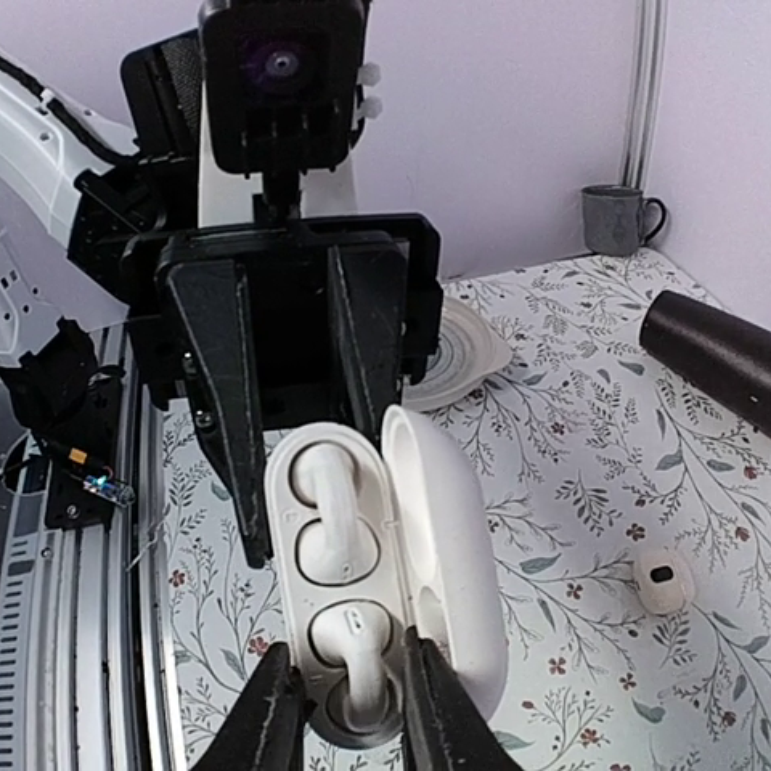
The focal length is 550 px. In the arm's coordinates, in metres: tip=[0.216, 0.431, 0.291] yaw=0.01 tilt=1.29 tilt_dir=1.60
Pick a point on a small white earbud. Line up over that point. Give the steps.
Small white earbud: pixel (350, 635)
Where the gripper would land: (351, 662)
Offset right in the picture: about 0.001 m
Offset up in the picture: about 0.001 m
Picture right, in the arm's axes = (cos(yaw), sin(yaw)) = (cos(0.01), sin(0.01)) = (1.000, 0.010)
Picture up, in the arm's axes = (-sin(yaw), cos(yaw)) = (-0.010, 1.000)
Move = offset right * picture right + offset up * picture up = 0.001 * (1.000, 0.010) + 0.001 * (-0.010, 1.000) = (0.001, 0.001) m
Target = tip + move = (0.216, 0.431) + (0.001, 0.001) = (0.217, 0.432) m
Distance to move = sqrt(0.001^2 + 0.001^2) = 0.001 m
Already lined up (within 0.02 m)? 0.001 < 0.02, so yes
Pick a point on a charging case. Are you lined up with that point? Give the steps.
Charging case: pixel (418, 490)
Where the gripper would land: (351, 662)
Offset right in the picture: about 0.014 m
Offset up in the picture: about 0.020 m
Picture right, in the arm's axes = (cos(yaw), sin(yaw)) = (cos(0.01), sin(0.01)) = (1.000, 0.010)
Picture up, in the arm's axes = (-sin(yaw), cos(yaw)) = (-0.010, 1.000)
Move = offset right * picture right + offset up * picture up = 0.014 * (1.000, 0.010) + 0.020 * (-0.010, 1.000) = (0.014, 0.020) m
Target = tip + move = (0.216, 0.431) + (0.014, 0.020) = (0.230, 0.451) m
Distance to move = sqrt(0.014^2 + 0.020^2) = 0.024 m
Lined up (within 0.02 m)? 0.024 >= 0.02, so no
